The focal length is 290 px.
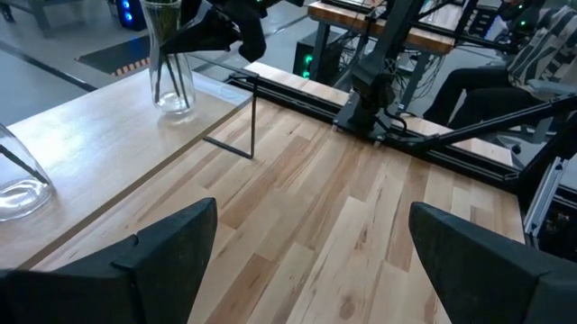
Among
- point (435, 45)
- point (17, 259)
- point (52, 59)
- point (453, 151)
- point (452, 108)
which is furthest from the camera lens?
point (52, 59)

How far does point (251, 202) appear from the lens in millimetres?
519

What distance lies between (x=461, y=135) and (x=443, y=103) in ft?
6.270

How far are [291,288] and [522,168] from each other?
2.022ft

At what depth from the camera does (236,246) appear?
44.9cm

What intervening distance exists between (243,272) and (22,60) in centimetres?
329.8

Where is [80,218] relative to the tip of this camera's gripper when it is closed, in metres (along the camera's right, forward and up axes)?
(-0.214, 0.172, -0.033)

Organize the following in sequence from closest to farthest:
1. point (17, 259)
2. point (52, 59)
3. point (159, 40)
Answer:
point (17, 259) < point (159, 40) < point (52, 59)

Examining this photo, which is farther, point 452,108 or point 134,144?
point 452,108

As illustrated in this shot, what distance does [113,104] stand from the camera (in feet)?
1.383

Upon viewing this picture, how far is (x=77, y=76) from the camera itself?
96.91 inches

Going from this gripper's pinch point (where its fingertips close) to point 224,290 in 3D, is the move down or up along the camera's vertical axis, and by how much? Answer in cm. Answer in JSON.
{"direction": "down", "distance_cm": 15.3}

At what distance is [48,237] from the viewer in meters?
0.262

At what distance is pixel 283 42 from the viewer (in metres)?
3.429

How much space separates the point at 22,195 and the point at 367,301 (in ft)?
1.392

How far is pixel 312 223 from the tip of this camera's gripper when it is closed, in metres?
0.401

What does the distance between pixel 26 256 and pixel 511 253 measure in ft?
1.096

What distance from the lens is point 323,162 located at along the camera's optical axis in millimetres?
626

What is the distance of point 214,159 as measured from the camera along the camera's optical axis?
1.927ft

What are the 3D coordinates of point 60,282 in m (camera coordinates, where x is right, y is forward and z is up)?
(-0.033, 0.042, -0.017)

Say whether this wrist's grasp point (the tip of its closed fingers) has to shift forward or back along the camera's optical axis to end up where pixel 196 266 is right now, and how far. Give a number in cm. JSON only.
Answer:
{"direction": "back", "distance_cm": 2.2}

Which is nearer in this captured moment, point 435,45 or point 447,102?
point 435,45

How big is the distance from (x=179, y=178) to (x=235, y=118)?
23.0 centimetres

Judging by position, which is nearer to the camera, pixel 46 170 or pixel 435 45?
pixel 46 170

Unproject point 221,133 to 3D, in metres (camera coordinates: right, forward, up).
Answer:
(-0.154, 0.653, 0.069)

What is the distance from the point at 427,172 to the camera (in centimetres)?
65.0

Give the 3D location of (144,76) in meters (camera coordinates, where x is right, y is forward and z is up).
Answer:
(-0.248, 0.495, 0.151)
